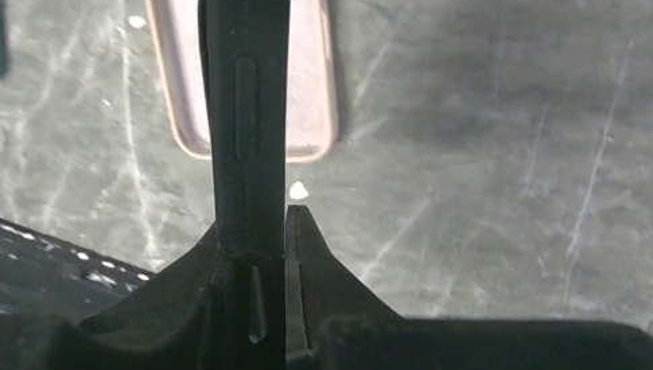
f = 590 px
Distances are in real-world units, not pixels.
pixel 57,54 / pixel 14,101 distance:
0.04 m
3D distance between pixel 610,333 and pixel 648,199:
0.22 m
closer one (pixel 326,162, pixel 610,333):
pixel 610,333
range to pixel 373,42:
0.23 m
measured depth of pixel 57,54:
0.27 m
